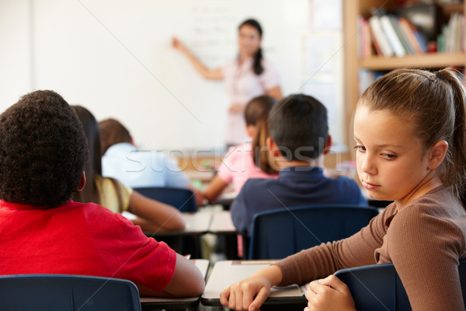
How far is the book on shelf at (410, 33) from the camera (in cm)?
434.8
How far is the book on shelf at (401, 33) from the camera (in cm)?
435.9
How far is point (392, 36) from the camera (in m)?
4.363
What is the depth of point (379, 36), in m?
4.418
